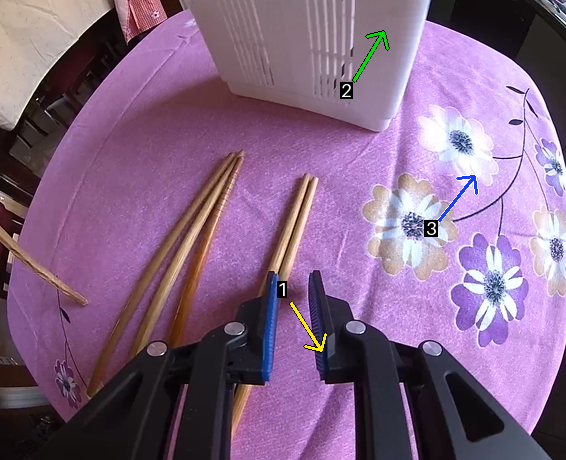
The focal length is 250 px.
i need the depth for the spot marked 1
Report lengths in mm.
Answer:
Its depth is about 73 mm.
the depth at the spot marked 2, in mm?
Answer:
About 81 mm.
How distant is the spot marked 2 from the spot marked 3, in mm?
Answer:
Just about 118 mm.
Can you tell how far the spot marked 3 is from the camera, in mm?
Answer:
Close to 136 mm.
